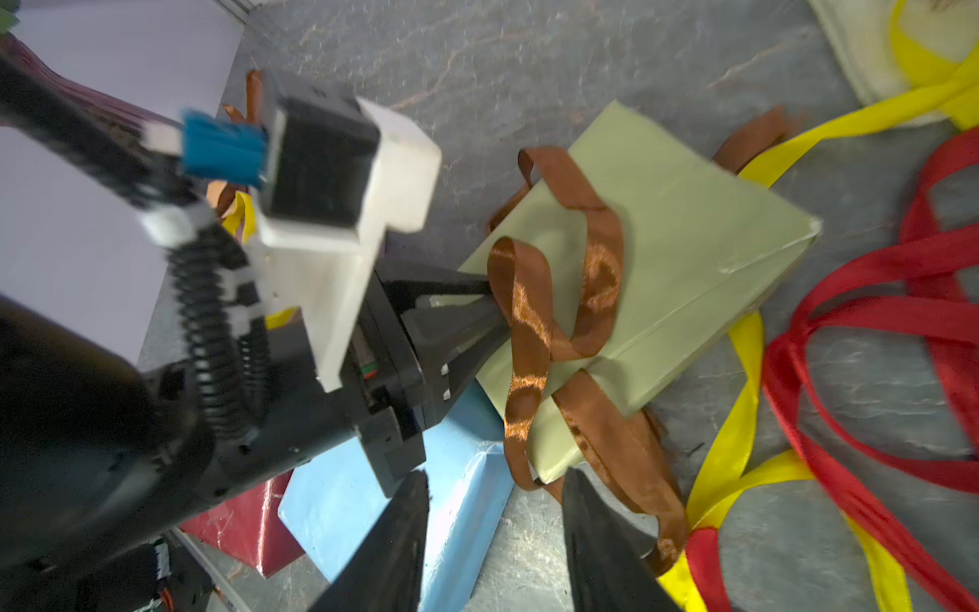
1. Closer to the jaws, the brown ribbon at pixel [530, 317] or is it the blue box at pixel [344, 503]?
brown ribbon
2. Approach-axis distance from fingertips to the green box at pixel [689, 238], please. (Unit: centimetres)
10.3
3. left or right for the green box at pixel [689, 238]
right
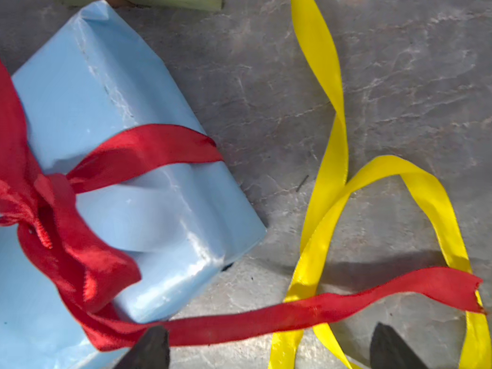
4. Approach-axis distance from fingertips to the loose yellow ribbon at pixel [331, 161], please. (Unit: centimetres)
11.9
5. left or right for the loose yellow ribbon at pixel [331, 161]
right
